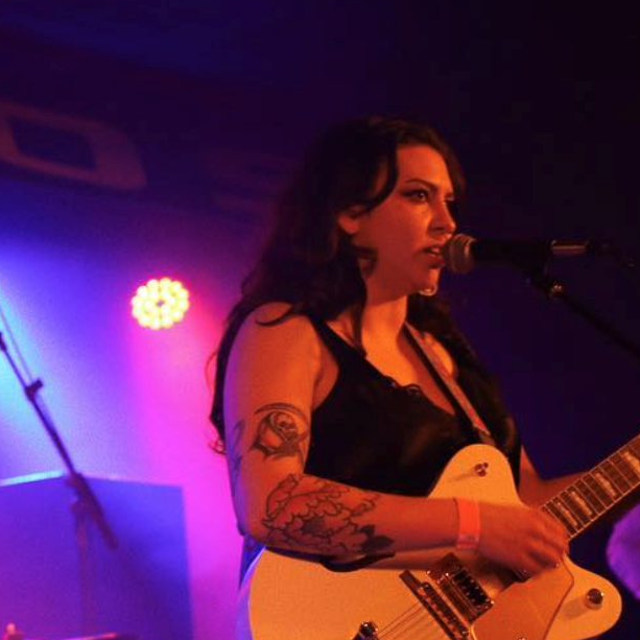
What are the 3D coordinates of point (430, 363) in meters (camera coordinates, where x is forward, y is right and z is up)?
(3.16, 0.22, -0.09)

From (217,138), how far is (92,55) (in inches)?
27.8

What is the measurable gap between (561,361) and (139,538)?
195 cm

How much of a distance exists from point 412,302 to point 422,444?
0.52 metres

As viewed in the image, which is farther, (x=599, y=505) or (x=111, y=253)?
(x=111, y=253)

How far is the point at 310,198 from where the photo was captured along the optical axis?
3152 mm

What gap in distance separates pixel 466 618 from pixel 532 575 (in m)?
0.17

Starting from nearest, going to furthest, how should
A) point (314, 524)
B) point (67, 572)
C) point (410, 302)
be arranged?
1. point (314, 524)
2. point (410, 302)
3. point (67, 572)

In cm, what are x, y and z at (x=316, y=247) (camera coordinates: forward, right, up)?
(308, -1, 14)

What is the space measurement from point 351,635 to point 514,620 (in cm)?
33

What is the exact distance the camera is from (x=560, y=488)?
125 inches

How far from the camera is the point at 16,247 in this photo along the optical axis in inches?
267

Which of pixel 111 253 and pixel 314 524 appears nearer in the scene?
pixel 314 524

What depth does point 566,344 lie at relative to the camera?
6.90 m

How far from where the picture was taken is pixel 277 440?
2.75 m

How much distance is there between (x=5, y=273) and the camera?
22.2 feet

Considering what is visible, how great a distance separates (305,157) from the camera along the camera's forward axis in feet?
10.7

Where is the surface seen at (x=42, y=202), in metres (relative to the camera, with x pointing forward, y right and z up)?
(6.65, -1.14, 0.48)

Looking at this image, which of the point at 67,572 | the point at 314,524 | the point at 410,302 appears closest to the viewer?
the point at 314,524

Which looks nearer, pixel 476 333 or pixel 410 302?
pixel 410 302

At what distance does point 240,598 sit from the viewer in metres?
2.76

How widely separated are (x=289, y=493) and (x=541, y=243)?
2.14 ft

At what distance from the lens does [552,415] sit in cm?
691
